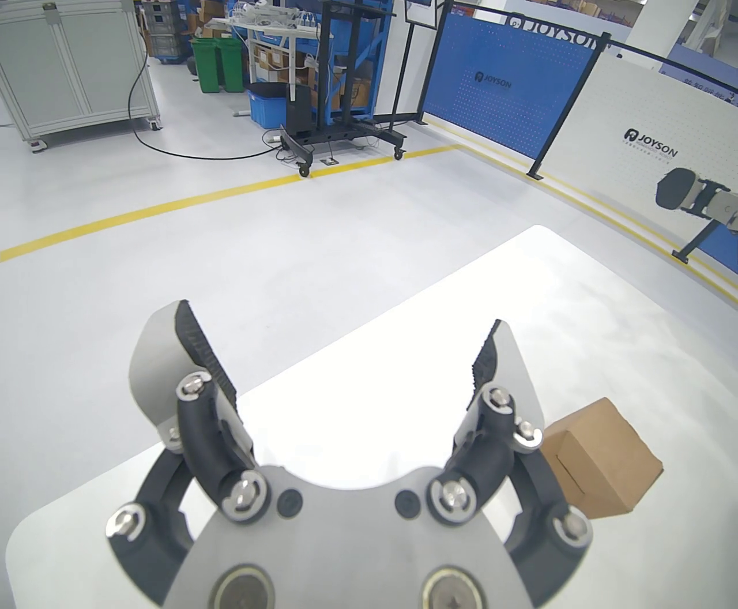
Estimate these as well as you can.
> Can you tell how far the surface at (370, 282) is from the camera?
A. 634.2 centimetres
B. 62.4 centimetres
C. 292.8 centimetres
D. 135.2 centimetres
D.
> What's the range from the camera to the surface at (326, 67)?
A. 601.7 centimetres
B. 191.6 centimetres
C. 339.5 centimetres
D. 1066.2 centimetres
B.
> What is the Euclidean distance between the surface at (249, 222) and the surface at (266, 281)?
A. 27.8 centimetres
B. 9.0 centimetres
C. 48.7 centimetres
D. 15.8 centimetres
C.
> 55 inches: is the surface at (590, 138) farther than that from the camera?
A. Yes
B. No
A.
